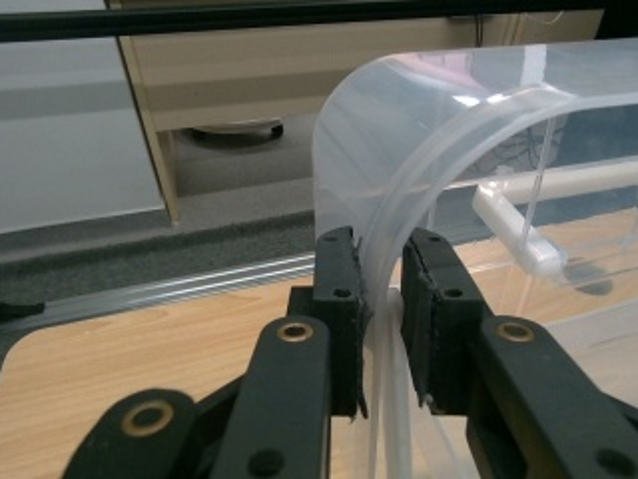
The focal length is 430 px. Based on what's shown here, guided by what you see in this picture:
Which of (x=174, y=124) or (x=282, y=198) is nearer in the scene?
(x=174, y=124)

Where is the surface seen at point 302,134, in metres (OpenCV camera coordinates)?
(-0.073, -0.459, 1.904)

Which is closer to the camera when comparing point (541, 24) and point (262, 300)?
point (262, 300)

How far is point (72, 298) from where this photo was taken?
3.962 ft

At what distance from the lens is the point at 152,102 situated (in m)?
1.208

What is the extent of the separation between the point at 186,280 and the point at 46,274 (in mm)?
410

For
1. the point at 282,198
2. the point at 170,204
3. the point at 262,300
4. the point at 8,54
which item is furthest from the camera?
the point at 282,198

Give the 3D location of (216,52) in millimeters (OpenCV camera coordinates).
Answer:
(-275, -502, 1171)

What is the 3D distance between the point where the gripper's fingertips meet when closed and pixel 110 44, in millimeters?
1203

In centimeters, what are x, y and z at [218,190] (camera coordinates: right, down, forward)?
(-36.4, -17.8, 158.6)

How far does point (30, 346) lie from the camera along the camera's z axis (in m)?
0.376

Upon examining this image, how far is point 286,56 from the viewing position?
48.18 inches

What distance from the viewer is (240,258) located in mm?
1328

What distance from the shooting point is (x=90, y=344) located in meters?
0.378

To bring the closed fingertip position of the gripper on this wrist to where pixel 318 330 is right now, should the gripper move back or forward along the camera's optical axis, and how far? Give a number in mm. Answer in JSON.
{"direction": "back", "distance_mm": 40}

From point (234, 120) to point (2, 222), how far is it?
0.734 m

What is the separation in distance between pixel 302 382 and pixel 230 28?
907mm

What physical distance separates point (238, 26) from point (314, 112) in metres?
0.533

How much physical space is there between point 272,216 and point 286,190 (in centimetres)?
15.5

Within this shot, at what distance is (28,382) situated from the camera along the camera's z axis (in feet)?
1.150

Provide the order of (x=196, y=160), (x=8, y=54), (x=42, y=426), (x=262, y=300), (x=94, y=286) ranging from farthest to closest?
(x=196, y=160) → (x=94, y=286) → (x=8, y=54) → (x=262, y=300) → (x=42, y=426)

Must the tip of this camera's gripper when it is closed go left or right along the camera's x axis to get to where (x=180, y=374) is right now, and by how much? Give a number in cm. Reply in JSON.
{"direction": "left", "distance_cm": 12.6}

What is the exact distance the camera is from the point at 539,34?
135.7 centimetres

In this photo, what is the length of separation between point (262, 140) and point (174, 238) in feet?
2.182

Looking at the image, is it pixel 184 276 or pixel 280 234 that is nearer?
pixel 184 276

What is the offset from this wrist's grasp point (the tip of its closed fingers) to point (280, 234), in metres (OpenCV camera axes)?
(-0.138, -0.024, 1.293)

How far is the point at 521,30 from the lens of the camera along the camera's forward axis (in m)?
1.338
